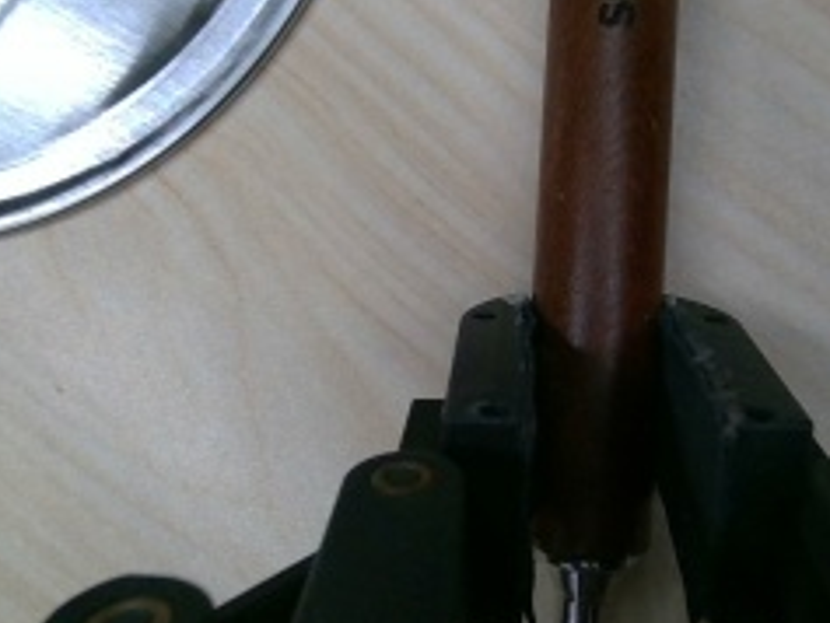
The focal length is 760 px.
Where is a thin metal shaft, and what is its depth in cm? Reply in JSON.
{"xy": [583, 572], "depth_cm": 8.8}
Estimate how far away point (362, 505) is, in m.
0.066
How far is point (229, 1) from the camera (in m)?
0.120
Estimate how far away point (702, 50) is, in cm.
11.7
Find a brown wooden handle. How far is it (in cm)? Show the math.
Position in the image: (618, 362)
Opposite edges: (540, 217), (663, 222)
Size in the image = √((663 - 540)² + (222 - 217)²) = 123 px
Actual size ≈ 1.5 cm
Distance from the camera = focal length · actual size / size in the image = 760 · 1.5 / 123 = 9.3 cm
